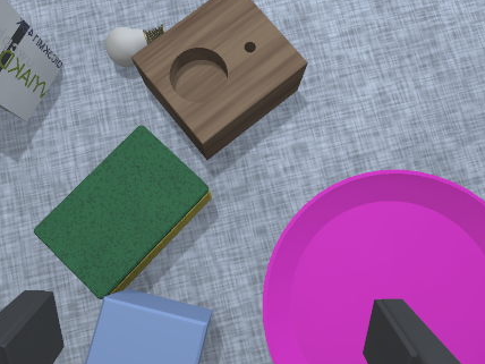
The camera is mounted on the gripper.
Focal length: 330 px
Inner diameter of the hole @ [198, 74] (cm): 4
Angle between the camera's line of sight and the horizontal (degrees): 77
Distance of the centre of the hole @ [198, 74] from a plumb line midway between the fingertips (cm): 13
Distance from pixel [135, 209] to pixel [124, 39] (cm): 11
